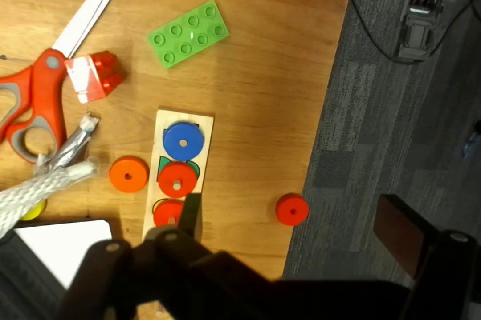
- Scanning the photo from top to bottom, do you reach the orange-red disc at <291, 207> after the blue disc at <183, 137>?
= yes
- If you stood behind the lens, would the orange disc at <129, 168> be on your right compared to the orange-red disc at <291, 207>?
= no
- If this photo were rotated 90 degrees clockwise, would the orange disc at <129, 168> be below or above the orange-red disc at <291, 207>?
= above
